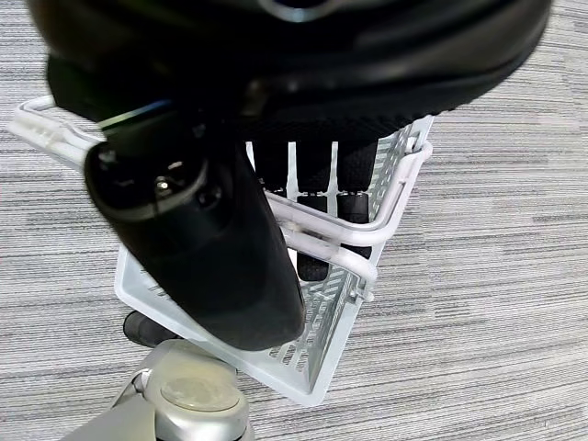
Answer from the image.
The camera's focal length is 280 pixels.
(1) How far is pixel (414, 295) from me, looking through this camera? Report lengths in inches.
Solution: ~23.8 in
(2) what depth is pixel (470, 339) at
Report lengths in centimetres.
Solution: ~60.8 cm
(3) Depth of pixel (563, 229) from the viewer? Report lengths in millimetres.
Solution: ~679 mm
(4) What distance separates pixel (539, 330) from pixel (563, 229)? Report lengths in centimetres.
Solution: ~25.5 cm
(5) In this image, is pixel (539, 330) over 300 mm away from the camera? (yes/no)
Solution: Yes
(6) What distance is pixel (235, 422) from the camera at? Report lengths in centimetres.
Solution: ~22.6 cm
